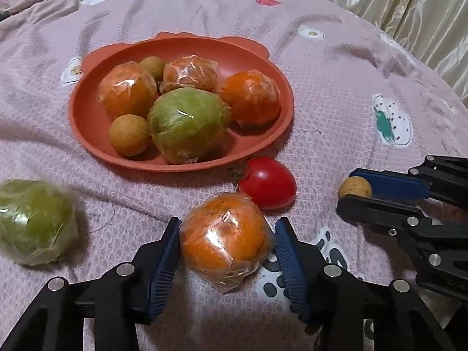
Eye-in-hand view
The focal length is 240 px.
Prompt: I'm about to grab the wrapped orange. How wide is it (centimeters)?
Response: 4.1

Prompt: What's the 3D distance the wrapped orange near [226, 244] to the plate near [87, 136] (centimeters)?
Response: 10.2

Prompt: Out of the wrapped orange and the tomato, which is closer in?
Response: wrapped orange

